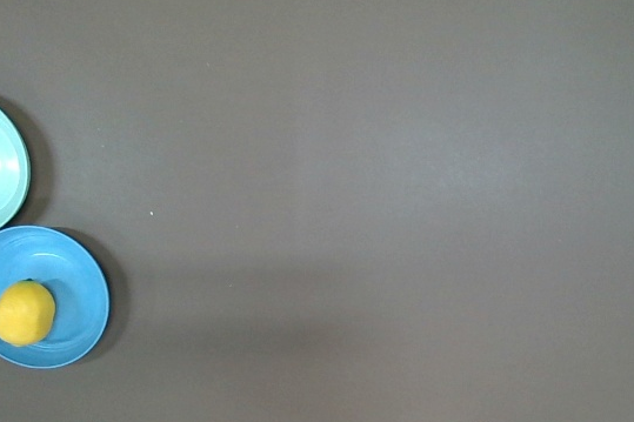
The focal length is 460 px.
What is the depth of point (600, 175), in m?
0.60
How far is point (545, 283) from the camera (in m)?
0.63
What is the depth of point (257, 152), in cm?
60.2
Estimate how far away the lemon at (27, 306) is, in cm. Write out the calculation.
Actual size ≈ 8.3 cm
Edges: (15, 344), (35, 282)
Size in the image = √((35 - 15)² + (344 - 282)²) = 65 px
Depth = focal length · actual size / size in the image = 460 · 8.3 / 65 = 58.7 cm
